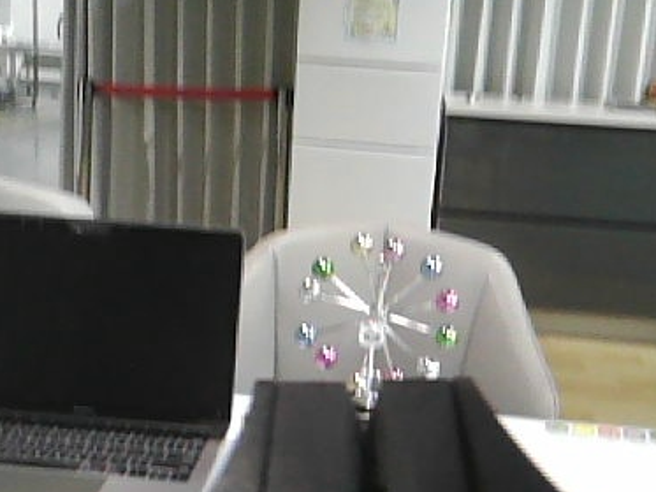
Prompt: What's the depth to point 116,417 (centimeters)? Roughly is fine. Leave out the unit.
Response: 91

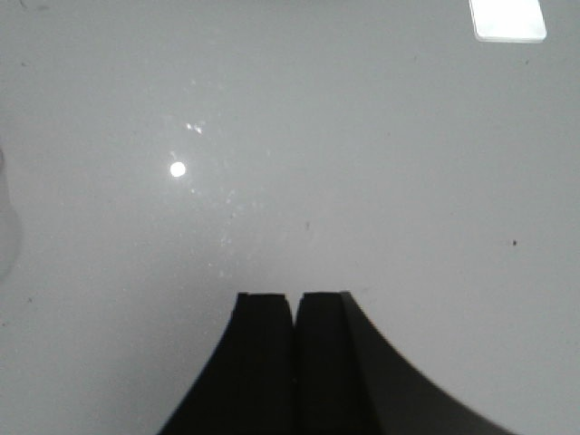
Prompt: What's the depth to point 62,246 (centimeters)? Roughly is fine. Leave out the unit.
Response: 33

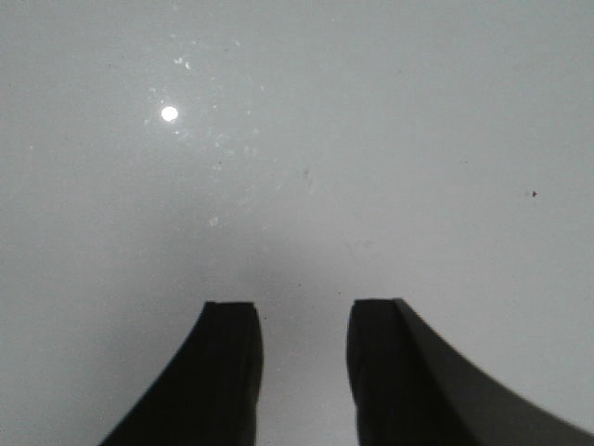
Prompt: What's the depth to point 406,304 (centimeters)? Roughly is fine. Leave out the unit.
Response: 11

